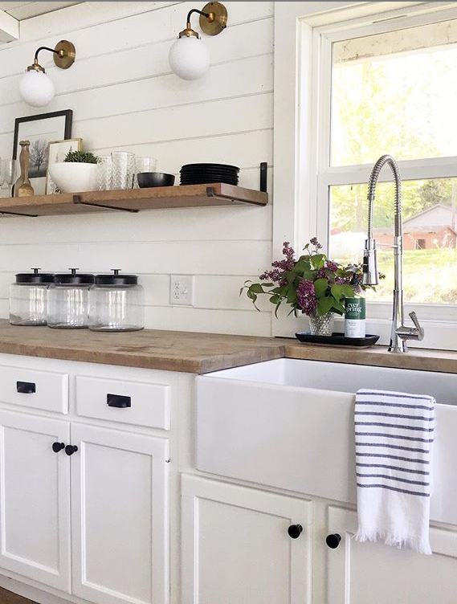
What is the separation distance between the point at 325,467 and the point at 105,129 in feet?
6.03

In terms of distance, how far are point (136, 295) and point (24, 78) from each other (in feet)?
3.57

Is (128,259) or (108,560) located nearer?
(108,560)

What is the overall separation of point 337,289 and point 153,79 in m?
1.22

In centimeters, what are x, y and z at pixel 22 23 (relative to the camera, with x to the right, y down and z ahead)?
(-96, -130, 288)

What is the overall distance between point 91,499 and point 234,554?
50cm

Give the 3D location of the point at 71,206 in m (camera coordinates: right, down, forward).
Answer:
(-0.63, -0.39, 2.50)

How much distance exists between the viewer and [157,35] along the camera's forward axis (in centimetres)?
250

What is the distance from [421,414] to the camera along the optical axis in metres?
1.23

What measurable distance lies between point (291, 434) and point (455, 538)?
0.40 metres

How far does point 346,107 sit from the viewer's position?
2221 millimetres

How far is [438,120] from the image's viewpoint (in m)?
2.05

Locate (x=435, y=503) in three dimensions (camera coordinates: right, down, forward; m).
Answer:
(0.42, 0.40, 1.24)

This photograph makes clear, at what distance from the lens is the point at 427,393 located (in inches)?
68.9

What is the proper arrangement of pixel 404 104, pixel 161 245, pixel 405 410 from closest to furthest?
pixel 405 410 < pixel 404 104 < pixel 161 245

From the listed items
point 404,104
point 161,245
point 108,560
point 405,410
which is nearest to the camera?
point 405,410

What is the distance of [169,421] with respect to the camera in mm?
1661

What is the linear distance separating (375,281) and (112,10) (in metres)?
1.69

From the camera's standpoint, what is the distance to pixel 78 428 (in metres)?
1.83

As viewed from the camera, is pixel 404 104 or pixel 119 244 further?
pixel 119 244

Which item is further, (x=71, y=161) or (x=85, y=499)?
(x=71, y=161)

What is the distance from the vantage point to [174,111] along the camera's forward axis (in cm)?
246

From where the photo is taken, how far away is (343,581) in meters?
1.38
